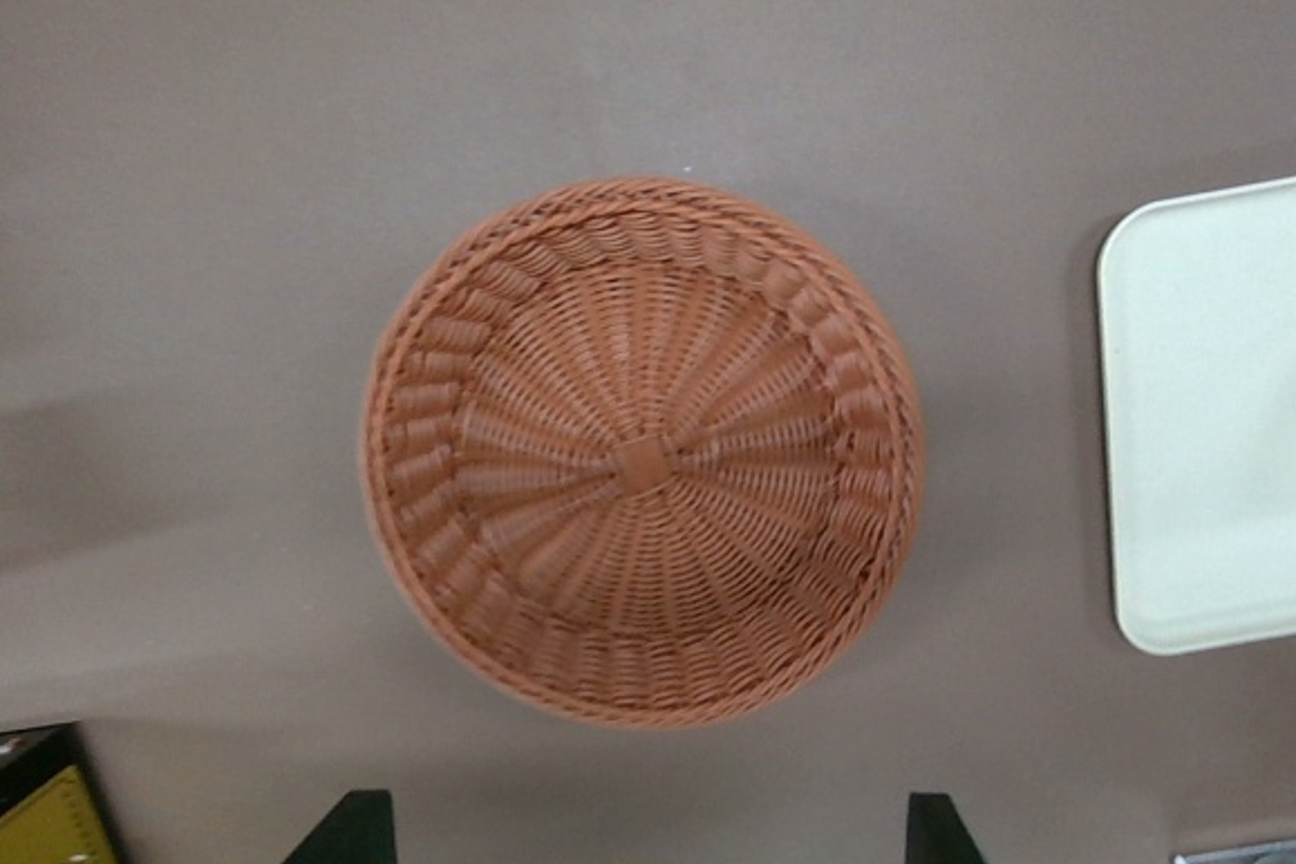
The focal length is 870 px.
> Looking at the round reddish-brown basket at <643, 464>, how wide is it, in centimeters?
roughly 28.9 centimeters
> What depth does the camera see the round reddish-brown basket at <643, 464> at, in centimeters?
roughly 49.4 centimeters
